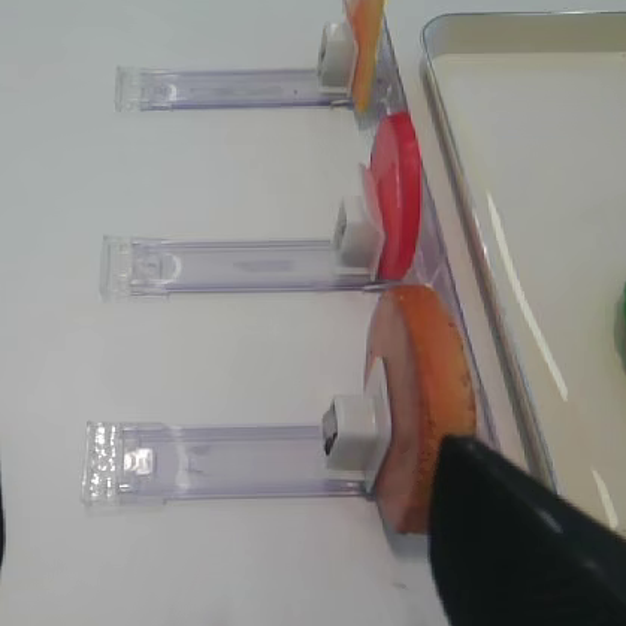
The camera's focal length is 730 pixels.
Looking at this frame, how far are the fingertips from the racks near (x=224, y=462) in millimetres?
Around 225 mm.
